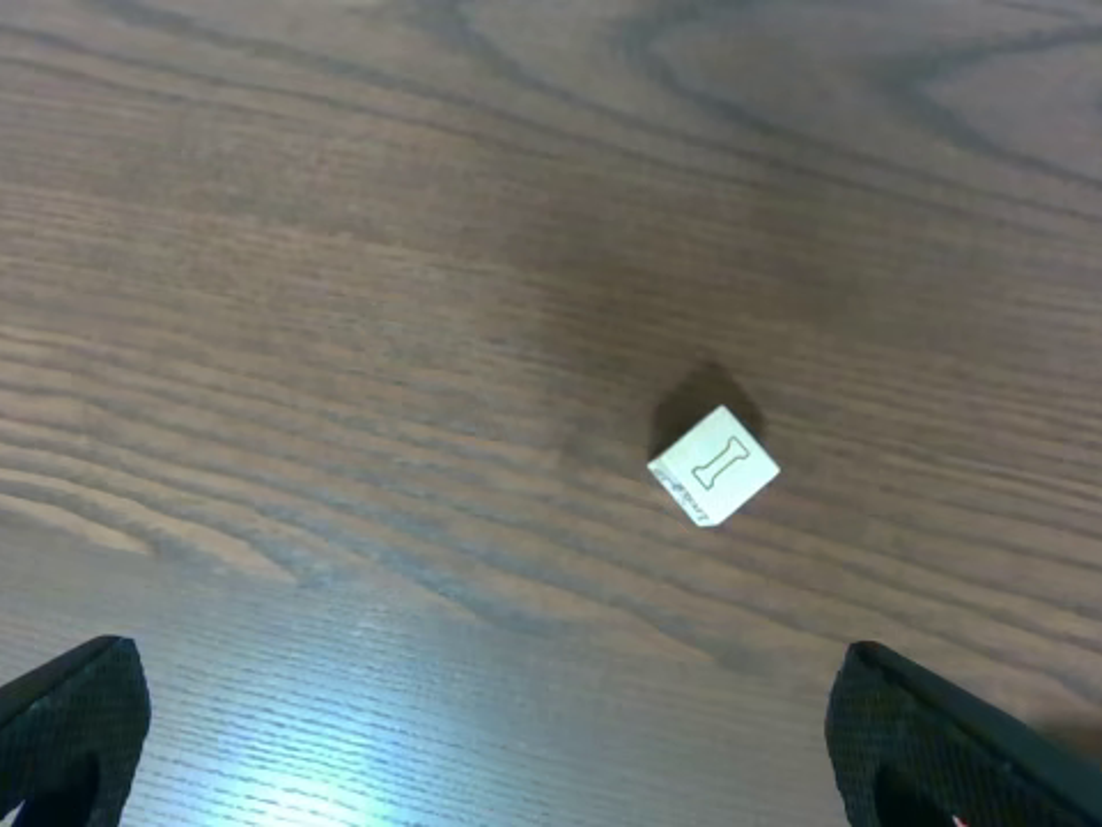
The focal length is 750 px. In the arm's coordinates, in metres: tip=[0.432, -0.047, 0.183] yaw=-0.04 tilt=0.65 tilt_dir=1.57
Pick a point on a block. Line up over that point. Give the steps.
Block: pixel (712, 469)
Going straight down, the gripper lands at: (492, 599)
Gap right in the picture ≈ 0.076 m
Gap up in the picture ≈ 0.045 m
Picture right, in the arm's axes = (cos(yaw), sin(yaw)) = (cos(-0.04), sin(-0.04)) = (0.999, -0.040)
Picture up, in the arm's axes = (-sin(yaw), cos(yaw)) = (0.040, 0.999)
Move = gap right × picture right + gap up × picture up = 0.076 × (0.999, -0.040) + 0.045 × (0.040, 0.999) = (0.078, 0.042) m
New position = tip + move = (0.432, -0.047) + (0.078, 0.042) = (0.510, -0.005) m
Length of the move = √(0.078² + 0.042²) = 0.089 m
Already lined up (within 0.02 m)? 0.089 ≥ 0.02, so no
